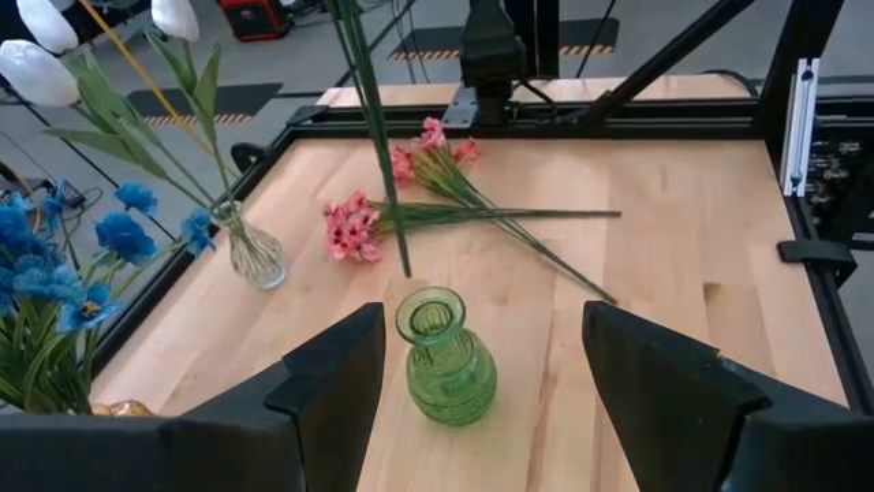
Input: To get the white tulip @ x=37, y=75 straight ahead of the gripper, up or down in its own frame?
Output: up
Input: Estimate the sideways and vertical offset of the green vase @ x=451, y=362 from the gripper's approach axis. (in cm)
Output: left 0.3 centimeters, then down 13.8 centimeters
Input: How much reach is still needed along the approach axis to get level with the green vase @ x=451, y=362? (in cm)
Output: approximately 18.8 centimeters
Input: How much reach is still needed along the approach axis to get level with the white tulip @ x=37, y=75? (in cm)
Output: approximately 21.0 centimeters
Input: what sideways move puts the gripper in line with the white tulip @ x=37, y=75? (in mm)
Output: left 274 millimeters
